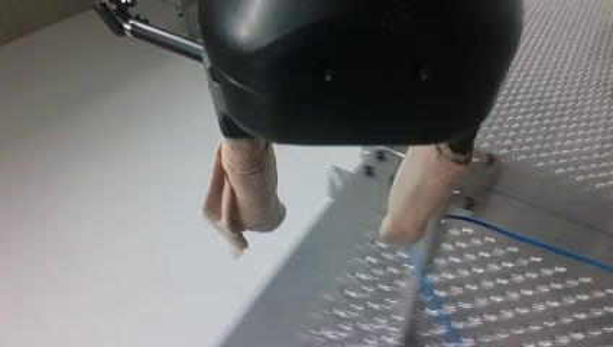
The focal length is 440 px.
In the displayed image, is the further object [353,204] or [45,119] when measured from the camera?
[45,119]

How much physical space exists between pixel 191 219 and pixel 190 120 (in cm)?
51.3

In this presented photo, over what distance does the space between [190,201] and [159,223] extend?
11.5cm

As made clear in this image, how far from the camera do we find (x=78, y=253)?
1.194 metres

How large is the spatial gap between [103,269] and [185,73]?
1.043m

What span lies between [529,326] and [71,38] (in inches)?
93.06

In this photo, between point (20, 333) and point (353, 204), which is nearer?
point (353, 204)

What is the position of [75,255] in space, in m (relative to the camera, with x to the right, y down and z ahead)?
(-0.634, 0.183, 1.188)

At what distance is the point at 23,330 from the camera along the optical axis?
102.4 cm

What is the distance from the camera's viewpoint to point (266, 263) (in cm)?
117.9

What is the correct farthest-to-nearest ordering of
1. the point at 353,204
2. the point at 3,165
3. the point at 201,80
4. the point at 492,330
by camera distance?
the point at 201,80 > the point at 3,165 > the point at 353,204 > the point at 492,330

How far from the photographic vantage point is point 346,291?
0.355 meters

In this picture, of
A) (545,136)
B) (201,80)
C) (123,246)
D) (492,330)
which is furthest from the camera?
(201,80)

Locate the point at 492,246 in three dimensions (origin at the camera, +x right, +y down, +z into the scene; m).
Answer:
(0.161, 0.053, 0.393)

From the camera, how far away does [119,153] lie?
150.6 centimetres

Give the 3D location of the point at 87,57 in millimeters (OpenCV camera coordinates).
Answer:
(-1011, -587, 1990)

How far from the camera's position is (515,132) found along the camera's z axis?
1.714ft

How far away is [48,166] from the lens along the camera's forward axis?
1451mm

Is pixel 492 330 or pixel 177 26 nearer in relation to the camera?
pixel 492 330

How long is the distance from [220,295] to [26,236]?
60.0 cm

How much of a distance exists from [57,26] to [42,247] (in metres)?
1.499

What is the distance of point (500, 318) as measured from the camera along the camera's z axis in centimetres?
34.1

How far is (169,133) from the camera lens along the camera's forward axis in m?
1.601
